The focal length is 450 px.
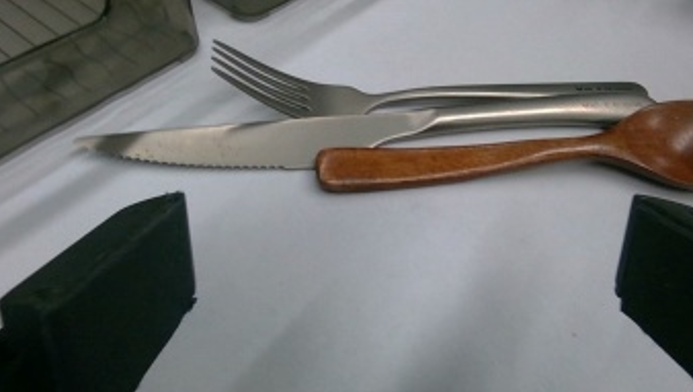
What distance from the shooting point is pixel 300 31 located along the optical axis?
0.690 ft

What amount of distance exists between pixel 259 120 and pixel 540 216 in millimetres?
111

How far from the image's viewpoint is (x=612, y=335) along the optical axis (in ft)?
0.438

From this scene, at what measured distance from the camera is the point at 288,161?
162 millimetres

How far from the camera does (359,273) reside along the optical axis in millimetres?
140

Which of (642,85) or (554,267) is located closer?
(554,267)

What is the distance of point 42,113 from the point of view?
155 millimetres

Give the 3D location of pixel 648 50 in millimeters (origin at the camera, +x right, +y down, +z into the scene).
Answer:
(159, -77, 224)

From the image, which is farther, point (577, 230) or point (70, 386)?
point (577, 230)

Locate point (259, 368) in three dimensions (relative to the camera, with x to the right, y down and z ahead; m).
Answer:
(-0.023, 0.047, 0.123)

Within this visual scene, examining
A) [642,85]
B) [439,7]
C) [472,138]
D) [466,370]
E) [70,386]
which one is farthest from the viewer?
[439,7]

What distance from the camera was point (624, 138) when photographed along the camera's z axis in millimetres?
165

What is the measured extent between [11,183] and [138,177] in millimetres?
40

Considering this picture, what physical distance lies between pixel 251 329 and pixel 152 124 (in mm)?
90

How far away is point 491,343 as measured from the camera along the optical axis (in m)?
0.130

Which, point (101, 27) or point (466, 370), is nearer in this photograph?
point (466, 370)

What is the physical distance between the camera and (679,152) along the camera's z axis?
163 mm

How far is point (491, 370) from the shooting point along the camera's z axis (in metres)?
0.126

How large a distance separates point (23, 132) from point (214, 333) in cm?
9.8

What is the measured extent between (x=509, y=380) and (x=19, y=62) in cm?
17.4

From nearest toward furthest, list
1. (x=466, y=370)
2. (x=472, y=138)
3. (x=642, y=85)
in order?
(x=466, y=370) → (x=472, y=138) → (x=642, y=85)

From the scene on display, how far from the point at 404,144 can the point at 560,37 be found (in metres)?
0.120

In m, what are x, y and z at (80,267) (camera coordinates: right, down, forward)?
(-0.036, 0.010, 0.063)
